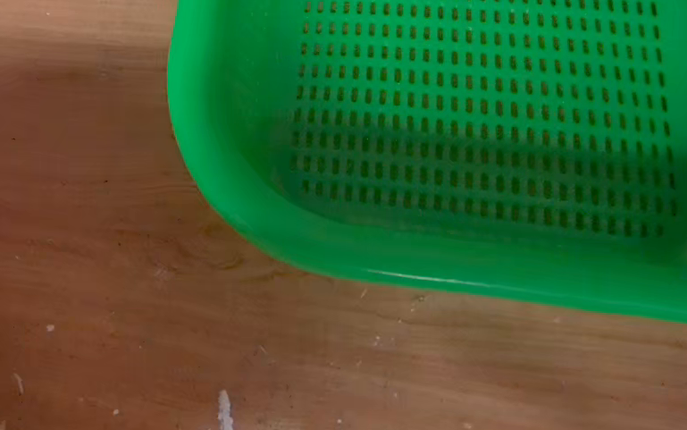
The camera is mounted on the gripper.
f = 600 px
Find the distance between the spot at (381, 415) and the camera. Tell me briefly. Roughly 0.280m from the viewpoint.
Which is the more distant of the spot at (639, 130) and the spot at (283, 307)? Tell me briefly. The spot at (639, 130) is the farther one.
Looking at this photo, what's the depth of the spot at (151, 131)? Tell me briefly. 0.293m, roughly.
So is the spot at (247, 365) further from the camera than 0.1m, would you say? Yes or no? Yes.
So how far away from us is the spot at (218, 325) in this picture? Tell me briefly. I'd say 0.276m.
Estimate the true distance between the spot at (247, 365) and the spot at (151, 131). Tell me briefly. Estimated: 0.116m.
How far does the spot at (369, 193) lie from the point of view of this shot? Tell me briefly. It's about 0.300m away.
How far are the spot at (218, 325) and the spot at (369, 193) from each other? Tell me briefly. Around 0.092m.
